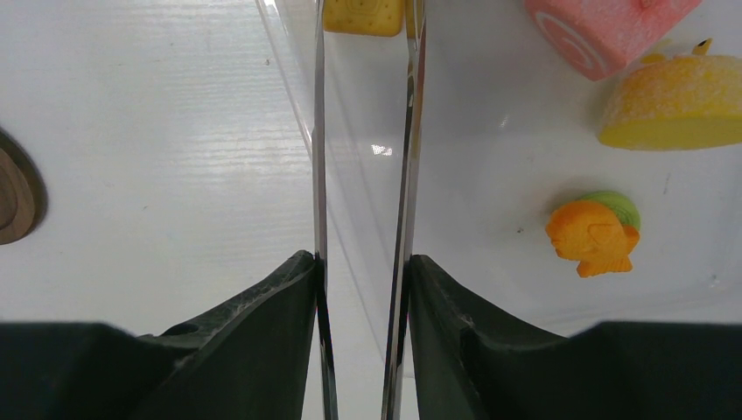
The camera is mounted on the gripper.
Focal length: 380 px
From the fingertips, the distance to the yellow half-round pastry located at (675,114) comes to 5.2 inches.
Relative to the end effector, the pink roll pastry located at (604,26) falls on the right.
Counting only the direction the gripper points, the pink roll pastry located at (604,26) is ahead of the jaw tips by 1.7 inches.
